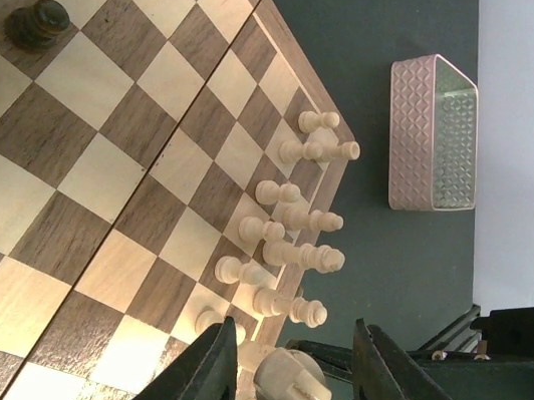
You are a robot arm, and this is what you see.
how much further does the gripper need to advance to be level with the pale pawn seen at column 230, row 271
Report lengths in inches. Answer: 4.4
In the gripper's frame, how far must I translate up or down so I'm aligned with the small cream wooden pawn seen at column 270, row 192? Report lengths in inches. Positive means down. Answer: +1.0
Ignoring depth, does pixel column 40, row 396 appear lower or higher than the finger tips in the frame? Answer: lower
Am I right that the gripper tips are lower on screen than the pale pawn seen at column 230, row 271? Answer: yep
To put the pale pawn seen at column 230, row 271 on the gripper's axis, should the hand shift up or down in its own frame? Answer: down
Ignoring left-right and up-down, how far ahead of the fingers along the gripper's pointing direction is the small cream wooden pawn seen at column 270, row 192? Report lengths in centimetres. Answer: 15.2
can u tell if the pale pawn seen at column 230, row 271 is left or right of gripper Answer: left
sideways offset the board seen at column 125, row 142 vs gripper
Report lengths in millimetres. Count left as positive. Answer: +80
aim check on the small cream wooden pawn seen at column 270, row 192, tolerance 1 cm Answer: nope
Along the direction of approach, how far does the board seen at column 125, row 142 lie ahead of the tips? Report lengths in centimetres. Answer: 10.4
